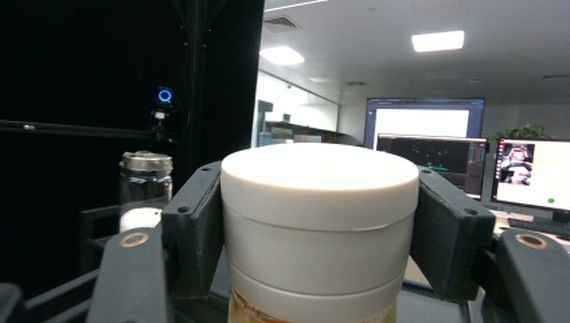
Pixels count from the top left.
nearer the camera, point (153, 24) or point (484, 255) - point (484, 255)
depth offset point (511, 51) relative to point (132, 121) - 2.39 metres
the white lid at (320, 207) depth from viewpoint - 0.07 metres
Distance (point (484, 255), the white lid at (320, 207)) - 0.04 metres
point-to-point distance point (511, 51)–point (112, 197) - 4.57 metres
point (112, 197) observed depth - 1.18 metres
measured distance point (153, 24) to point (348, 100) - 4.74 metres
depth of point (507, 121) - 5.19 metres
